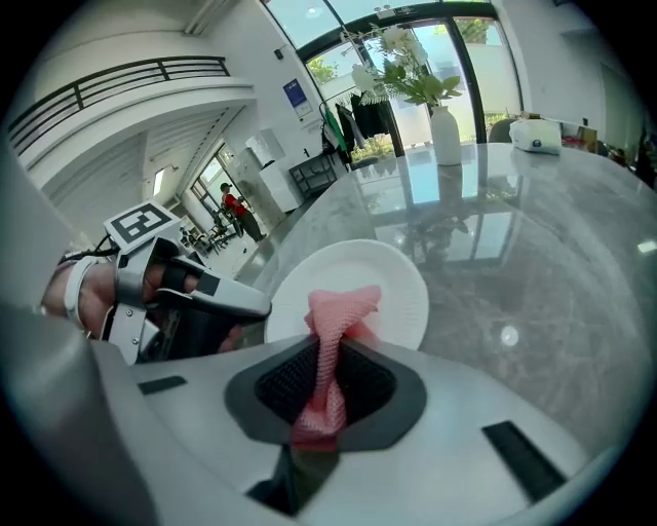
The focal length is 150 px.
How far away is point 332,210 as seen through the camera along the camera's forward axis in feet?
1.027

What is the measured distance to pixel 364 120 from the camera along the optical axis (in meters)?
1.894

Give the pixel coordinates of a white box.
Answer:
(538, 132)

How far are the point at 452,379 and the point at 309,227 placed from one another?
290 mm

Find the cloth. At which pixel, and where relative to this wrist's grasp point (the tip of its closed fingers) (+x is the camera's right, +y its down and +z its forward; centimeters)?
[337, 313], offset (1.4, -1.5, -0.3)

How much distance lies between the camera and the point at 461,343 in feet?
0.241

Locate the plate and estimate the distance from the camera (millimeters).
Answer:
(395, 283), 126 millimeters

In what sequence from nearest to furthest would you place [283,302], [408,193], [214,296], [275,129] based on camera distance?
[214,296] → [283,302] → [408,193] → [275,129]

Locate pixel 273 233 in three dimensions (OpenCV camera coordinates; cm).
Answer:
(-108.3, -50.4, 295.1)

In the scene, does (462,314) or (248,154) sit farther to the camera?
(248,154)

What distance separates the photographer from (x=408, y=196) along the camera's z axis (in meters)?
0.229

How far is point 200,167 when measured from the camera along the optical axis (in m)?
3.397

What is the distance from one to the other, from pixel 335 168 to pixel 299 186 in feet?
2.807

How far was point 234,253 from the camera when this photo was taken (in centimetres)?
331.6

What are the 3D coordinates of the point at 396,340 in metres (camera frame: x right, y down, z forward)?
(0.049, 0.058, 0.097)

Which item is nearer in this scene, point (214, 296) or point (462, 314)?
point (462, 314)

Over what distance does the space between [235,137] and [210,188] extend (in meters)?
2.125

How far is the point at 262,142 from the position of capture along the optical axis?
239.9 cm

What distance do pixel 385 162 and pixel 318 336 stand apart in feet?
1.774

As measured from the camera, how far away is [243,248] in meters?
3.232
